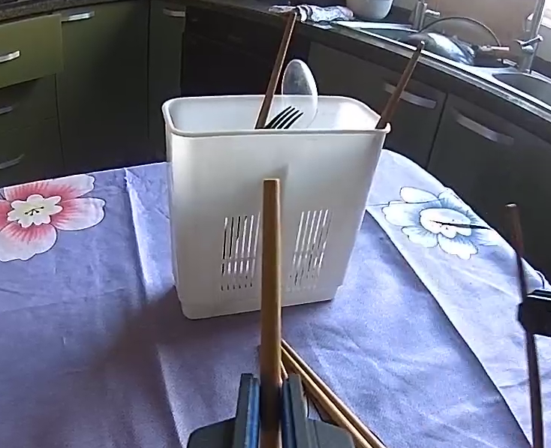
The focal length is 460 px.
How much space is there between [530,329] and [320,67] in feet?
3.313

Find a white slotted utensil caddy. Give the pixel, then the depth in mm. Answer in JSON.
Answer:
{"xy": [221, 182], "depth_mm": 282}

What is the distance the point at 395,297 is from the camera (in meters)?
0.396

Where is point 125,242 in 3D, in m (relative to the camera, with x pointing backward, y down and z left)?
(-0.420, 0.016, 0.141)

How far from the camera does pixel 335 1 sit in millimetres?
1302

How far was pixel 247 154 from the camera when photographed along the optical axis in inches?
10.82

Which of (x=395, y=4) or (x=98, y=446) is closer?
(x=98, y=446)

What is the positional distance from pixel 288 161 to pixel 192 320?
0.148 metres

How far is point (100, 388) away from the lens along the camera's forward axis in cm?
28.6

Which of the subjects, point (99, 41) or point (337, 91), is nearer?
point (337, 91)

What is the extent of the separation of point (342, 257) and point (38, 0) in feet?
5.244

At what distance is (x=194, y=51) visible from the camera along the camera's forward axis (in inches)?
59.29

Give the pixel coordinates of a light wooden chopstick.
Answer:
[269,296]

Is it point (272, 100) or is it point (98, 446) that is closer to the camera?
point (98, 446)

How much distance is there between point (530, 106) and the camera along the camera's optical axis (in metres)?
0.764

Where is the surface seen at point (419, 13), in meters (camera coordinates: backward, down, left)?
(-1.295, -0.667, -0.446)

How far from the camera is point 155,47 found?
1692mm

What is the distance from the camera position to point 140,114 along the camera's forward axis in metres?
1.867

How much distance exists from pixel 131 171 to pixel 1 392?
12.51 inches
